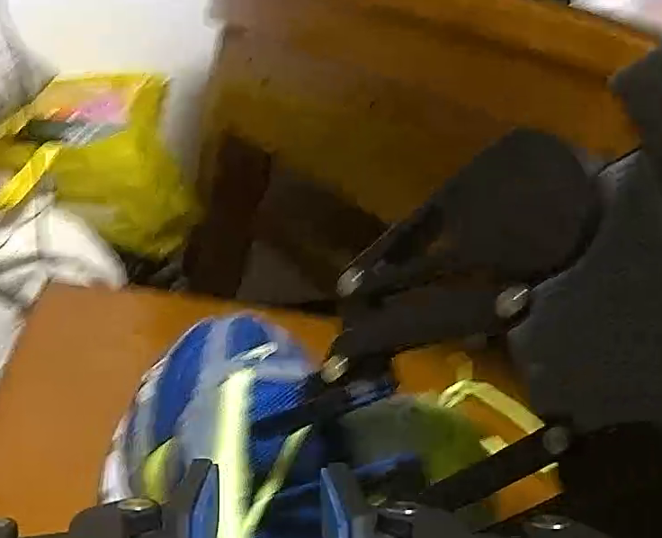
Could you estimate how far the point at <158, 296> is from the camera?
0.503 m
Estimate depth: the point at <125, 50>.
1.008 m
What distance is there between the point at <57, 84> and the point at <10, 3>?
0.152 m
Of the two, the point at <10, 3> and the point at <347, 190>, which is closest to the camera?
the point at <347, 190>
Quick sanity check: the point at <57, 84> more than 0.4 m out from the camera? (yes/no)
yes
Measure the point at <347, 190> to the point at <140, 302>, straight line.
0.296 m
